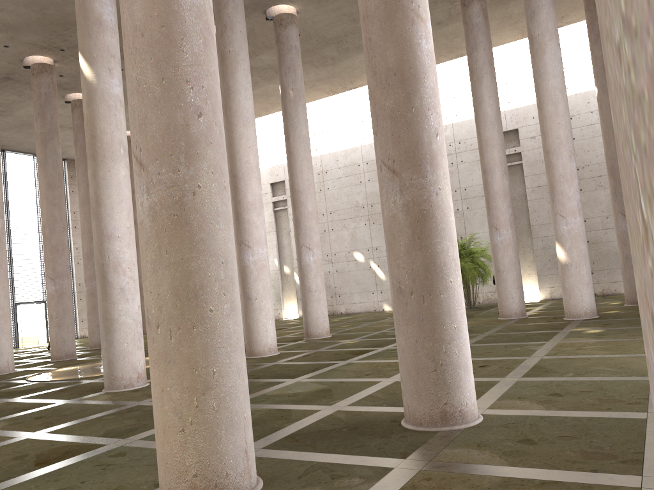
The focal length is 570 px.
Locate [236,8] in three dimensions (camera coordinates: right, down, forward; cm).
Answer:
(-234, -614, 1469)

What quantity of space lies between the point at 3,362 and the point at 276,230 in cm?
1628

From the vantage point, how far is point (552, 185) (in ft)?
50.5

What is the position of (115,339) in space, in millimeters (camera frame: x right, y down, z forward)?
(-4081, 1816, 10918)

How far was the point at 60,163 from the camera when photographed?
19.8 m

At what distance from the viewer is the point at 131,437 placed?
6.98 m

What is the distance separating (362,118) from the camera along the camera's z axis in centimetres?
2789

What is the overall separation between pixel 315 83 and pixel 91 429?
20087 millimetres

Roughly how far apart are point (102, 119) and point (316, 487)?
9101 millimetres

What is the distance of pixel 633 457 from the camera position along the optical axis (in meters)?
4.51

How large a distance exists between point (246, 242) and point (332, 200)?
1486 centimetres

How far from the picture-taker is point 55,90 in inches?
785

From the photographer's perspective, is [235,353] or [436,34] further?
[436,34]

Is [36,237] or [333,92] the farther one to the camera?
[36,237]

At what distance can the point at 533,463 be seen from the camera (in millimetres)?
4616

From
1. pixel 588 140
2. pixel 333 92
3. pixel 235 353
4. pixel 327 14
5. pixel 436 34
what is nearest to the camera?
pixel 235 353

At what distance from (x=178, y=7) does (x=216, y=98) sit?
776 millimetres

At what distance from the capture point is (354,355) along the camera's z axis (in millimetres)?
12539

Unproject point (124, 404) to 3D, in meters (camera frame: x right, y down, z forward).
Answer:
(-3.34, 2.63, 9.32)

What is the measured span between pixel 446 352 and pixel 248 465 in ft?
7.89

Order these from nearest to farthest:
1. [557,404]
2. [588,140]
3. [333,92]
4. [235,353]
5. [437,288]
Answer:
[235,353]
[437,288]
[557,404]
[588,140]
[333,92]

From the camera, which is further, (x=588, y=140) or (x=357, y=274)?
(x=357, y=274)

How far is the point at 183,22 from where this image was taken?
4680 mm
